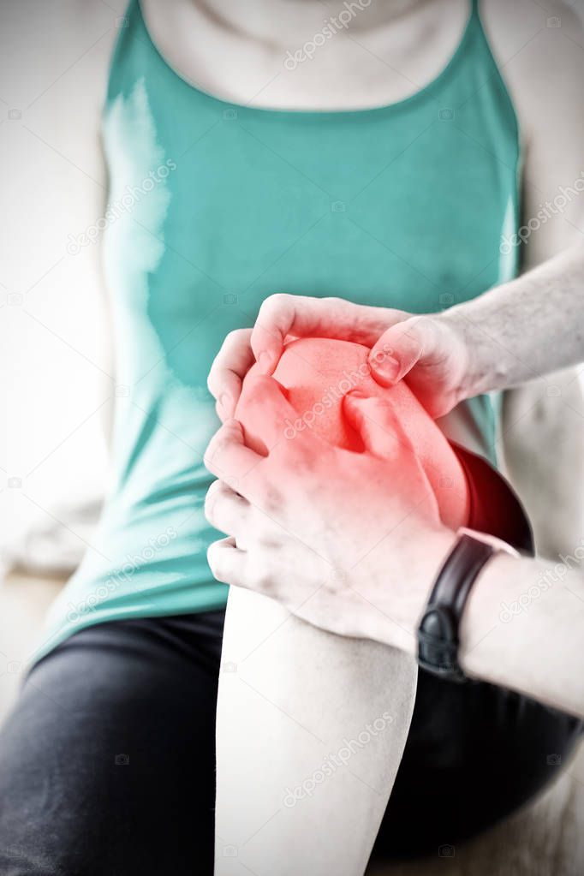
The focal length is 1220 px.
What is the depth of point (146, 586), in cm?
67.1
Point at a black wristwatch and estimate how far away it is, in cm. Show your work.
Location: (453, 602)
Opposite edges: (430, 670), (477, 533)
Apparent size = sqrt((477 - 430)**2 + (670 - 533)**2) = 145 px
True size ~ 6.5 cm
Depth = focal length * true size / apparent size = 1220 * 6.5 / 145 = 54.7 cm
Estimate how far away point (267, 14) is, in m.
0.733
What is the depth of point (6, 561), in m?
0.761
